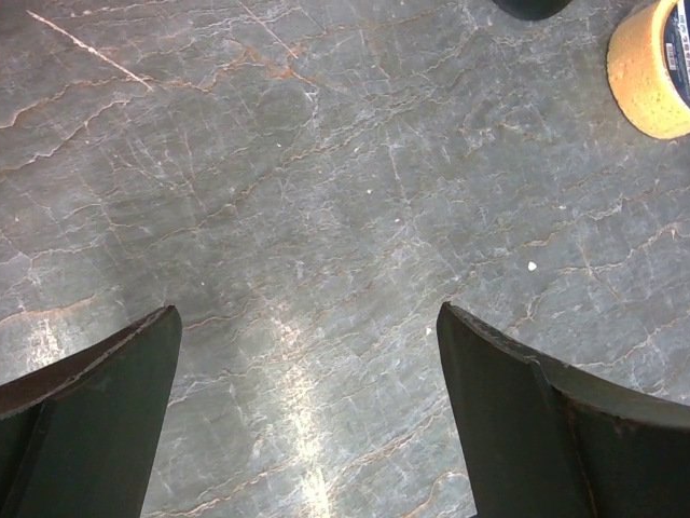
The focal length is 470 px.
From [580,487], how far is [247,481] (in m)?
0.216

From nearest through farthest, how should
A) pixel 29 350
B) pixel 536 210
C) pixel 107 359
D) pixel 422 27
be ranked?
1. pixel 107 359
2. pixel 29 350
3. pixel 422 27
4. pixel 536 210

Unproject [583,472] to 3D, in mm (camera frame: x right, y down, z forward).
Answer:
(36, 32, 72)

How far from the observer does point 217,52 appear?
0.263 m

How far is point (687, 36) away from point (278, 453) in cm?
42.4

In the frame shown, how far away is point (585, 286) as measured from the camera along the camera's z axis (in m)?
0.362

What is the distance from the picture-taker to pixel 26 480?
65 mm

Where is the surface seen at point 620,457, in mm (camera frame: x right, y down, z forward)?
(36, 26, 64)

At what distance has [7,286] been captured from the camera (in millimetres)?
212

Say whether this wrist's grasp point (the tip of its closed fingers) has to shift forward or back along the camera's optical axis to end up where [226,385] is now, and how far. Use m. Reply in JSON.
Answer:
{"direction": "forward", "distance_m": 0.101}

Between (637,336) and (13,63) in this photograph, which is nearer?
(13,63)

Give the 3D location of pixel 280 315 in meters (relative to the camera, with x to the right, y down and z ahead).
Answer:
(-0.037, 0.032, 0.265)

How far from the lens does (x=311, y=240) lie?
0.906ft

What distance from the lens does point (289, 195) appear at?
0.273m

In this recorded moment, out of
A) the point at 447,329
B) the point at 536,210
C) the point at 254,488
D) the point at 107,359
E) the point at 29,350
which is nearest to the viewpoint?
the point at 107,359

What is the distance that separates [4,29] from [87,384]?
23.0 cm

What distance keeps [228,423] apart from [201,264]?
87 mm

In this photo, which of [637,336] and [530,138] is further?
[637,336]

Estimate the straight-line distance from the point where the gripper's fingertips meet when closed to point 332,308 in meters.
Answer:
0.130

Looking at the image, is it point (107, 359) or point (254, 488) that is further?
point (254, 488)

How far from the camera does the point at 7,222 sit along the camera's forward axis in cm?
21.4

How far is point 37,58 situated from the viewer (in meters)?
0.225

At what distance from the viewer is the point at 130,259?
0.235 meters

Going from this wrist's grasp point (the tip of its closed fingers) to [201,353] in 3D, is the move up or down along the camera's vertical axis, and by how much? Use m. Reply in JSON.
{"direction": "down", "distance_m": 0.032}

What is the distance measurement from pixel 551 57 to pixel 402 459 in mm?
315

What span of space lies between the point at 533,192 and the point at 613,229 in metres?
0.084

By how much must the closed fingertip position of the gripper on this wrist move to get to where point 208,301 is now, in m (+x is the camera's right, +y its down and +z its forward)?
(-0.063, 0.004, 0.101)
